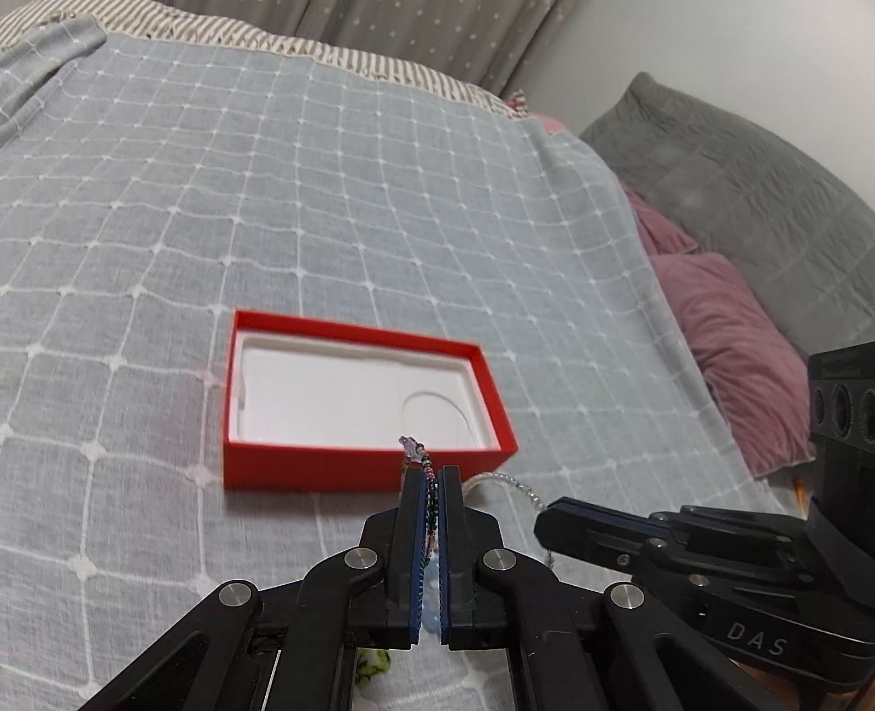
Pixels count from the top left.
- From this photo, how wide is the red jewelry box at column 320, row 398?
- 106 mm or so.
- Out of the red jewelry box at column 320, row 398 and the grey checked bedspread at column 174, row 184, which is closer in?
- That's the red jewelry box.
